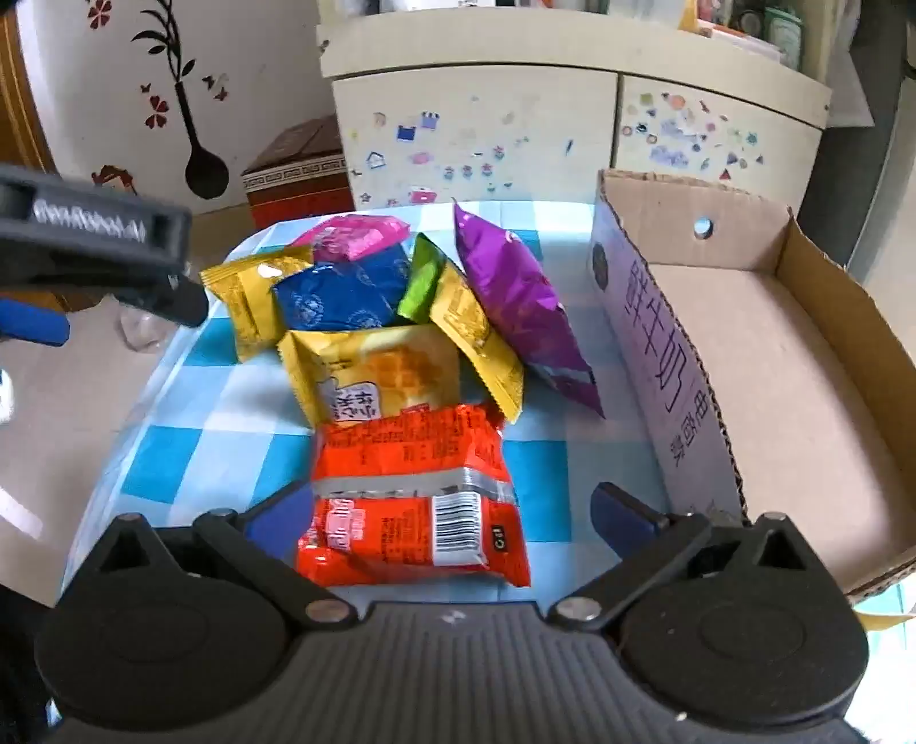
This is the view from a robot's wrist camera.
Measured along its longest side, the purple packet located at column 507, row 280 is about 12 centimeters.
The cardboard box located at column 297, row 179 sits 54 centimeters from the camera.
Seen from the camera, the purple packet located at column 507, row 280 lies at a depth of 19 centimeters.
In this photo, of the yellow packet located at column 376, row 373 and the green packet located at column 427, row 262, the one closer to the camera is the yellow packet.
